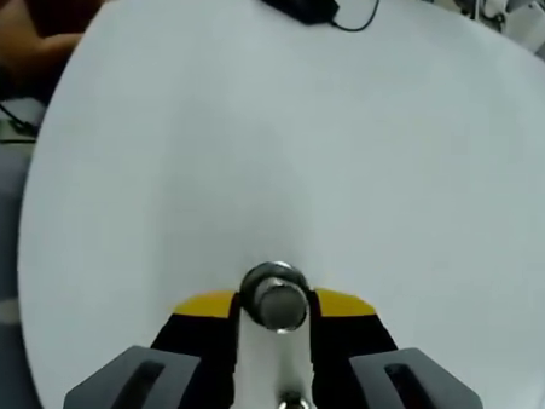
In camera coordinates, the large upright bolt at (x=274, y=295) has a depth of 8.5 centimetres.
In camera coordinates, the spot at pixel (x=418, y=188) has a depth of 17.1 centimetres.
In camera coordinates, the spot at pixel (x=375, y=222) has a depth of 16.2 centimetres.
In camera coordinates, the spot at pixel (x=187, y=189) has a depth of 16.1 centimetres.
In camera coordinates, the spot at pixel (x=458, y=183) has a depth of 17.5 centimetres.
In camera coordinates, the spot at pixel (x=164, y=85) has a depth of 18.4 centimetres.
